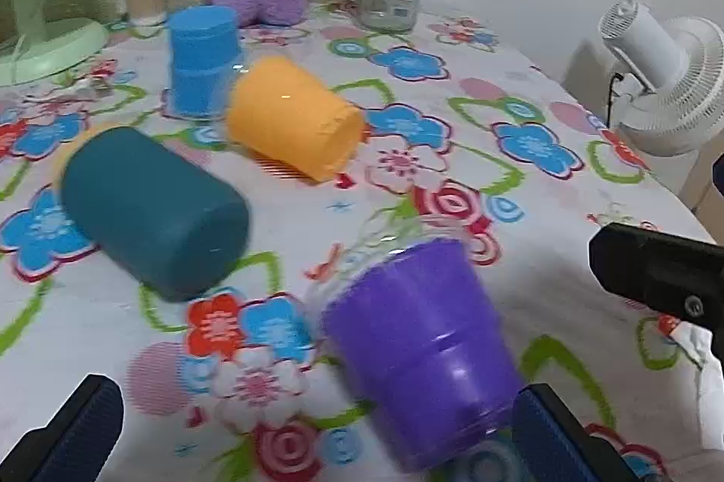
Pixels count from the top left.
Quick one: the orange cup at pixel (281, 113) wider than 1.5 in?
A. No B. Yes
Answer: B
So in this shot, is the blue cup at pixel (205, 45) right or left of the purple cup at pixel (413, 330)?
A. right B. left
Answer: B
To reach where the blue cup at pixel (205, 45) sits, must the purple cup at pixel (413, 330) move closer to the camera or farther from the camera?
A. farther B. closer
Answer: A
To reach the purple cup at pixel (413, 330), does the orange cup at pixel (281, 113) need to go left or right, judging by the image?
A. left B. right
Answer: B
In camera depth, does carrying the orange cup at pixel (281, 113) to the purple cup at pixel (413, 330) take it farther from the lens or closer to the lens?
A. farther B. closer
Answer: B
